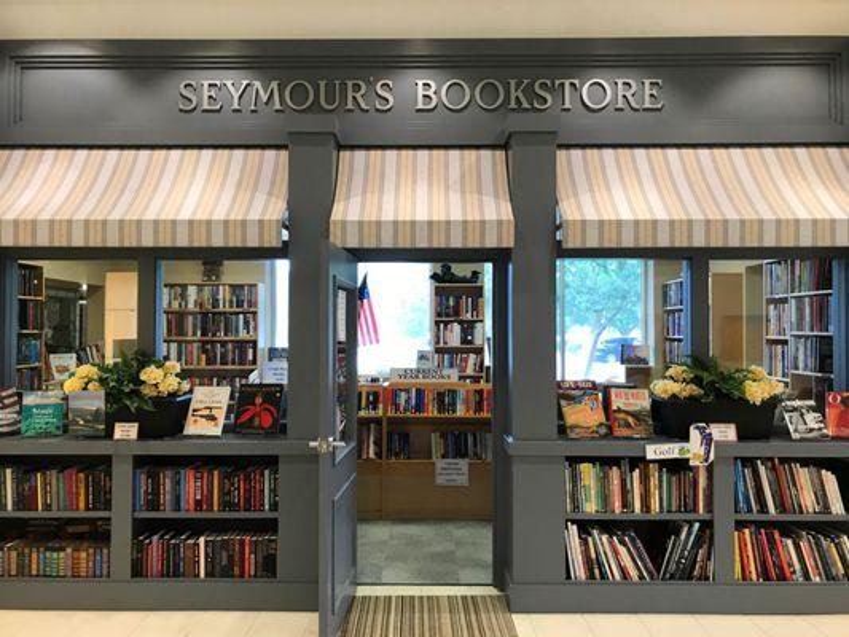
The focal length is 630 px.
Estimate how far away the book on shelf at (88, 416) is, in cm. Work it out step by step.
Edge pixels: (86, 391), (86, 436)
Physical size ~ 28.2 cm
Size in pixels = 436 - 391 = 45 px
Distance from the camera = focal length * physical size / size in pixels = 630 * 28.2 / 45 = 394.8 cm
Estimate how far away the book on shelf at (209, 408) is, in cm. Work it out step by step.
Edge pixels: (207, 386), (207, 436)
Physical size ~ 31.9 cm
Size in pixels = 436 - 386 = 50 px
Distance from the camera = focal length * physical size / size in pixels = 630 * 31.9 / 50 = 401.9 cm
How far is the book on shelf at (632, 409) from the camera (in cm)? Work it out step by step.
Edge pixels: (630, 387), (630, 437)
Physical size ~ 31.8 cm
Size in pixels = 437 - 387 = 50 px
Distance from the camera = focal length * physical size / size in pixels = 630 * 31.8 / 50 = 400.7 cm
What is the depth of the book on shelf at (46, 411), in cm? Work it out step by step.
Edge pixels: (43, 391), (43, 437)
Physical size ~ 29.2 cm
Size in pixels = 437 - 391 = 46 px
Distance from the camera = focal length * physical size / size in pixels = 630 * 29.2 / 46 = 399.9 cm
